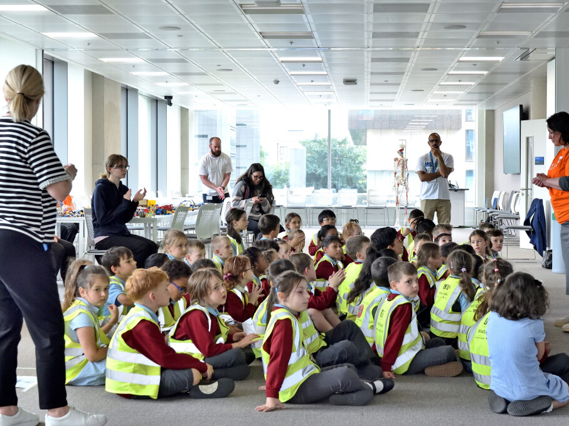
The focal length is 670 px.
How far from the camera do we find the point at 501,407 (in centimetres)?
308

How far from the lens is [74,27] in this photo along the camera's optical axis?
8689mm

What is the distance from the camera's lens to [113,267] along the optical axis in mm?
4289

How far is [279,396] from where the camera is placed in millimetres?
3195

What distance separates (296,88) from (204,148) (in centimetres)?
567

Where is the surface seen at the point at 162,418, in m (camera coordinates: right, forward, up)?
(-0.56, 3.06, -0.95)

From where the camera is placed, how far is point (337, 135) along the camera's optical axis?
62.8ft

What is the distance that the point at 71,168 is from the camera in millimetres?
2880

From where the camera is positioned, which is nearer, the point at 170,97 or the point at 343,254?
the point at 343,254

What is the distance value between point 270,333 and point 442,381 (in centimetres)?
117

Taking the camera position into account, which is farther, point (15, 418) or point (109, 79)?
point (109, 79)

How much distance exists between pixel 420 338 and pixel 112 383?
1695mm

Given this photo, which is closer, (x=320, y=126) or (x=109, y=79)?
(x=109, y=79)

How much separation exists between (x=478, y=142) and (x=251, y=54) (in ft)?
32.0

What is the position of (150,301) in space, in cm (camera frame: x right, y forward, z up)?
(-65, 324, -43)

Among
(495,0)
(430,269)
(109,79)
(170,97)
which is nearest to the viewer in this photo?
(430,269)

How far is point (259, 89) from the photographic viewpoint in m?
14.4

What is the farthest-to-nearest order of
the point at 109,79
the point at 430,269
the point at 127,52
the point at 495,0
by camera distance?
1. the point at 109,79
2. the point at 127,52
3. the point at 495,0
4. the point at 430,269

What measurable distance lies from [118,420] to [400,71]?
9755mm

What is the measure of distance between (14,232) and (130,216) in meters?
3.46

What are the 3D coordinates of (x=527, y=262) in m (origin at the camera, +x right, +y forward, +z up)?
(3.61, 9.87, -0.73)

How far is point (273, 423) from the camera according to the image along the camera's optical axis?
299cm

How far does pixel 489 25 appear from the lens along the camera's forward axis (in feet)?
27.2
